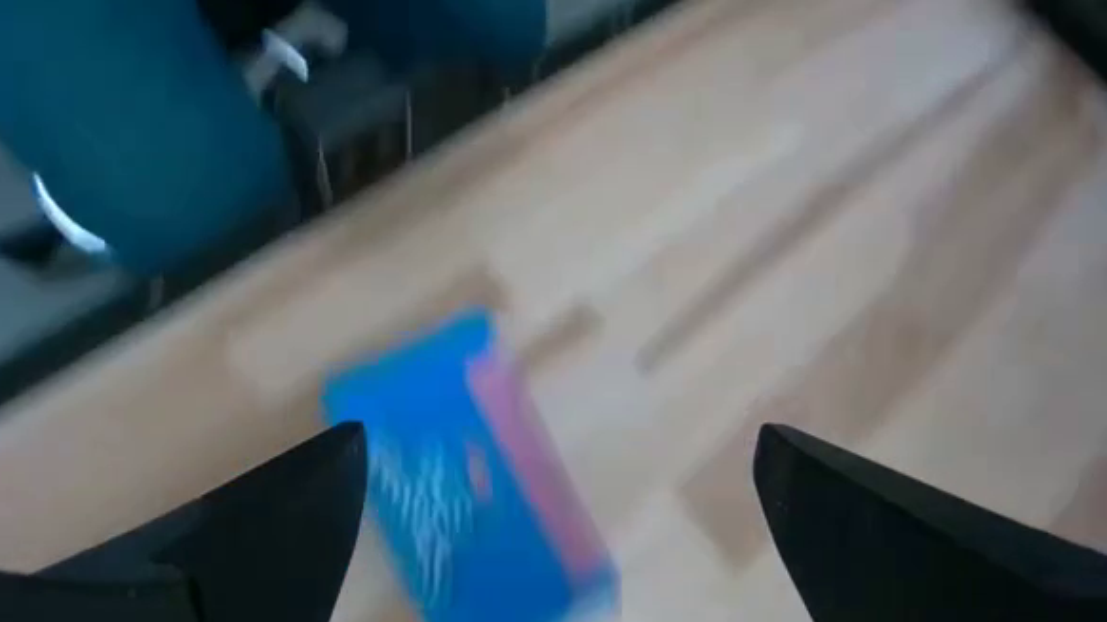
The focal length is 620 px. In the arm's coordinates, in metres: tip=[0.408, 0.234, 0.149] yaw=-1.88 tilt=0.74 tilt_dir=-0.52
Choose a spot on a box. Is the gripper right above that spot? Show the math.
Box: pixel (472, 497)
Where the gripper would land: (533, 474)
Gap right in the picture ≈ -0.013 m
Gap up in the picture ≈ -0.004 m
Picture right, in the arm's axes = (cos(yaw), sin(yaw)) = (cos(-1.88), sin(-1.88)) = (-0.304, -0.953)
Picture up, in the arm's axes = (-sin(yaw), cos(yaw)) = (0.953, -0.304)
Move = gap right × picture right + gap up × picture up = -0.013 × (-0.304, -0.953) + (-0.004) × (0.953, -0.304) = (0.000, 0.014) m
New position = tip + move = (0.408, 0.234) + (0.000, 0.014) = (0.408, 0.248) m
Length of the move = √(0.000² + 0.014²) = 0.014 m
Lined up (within 0.02 m)? 0.014 < 0.02, so yes
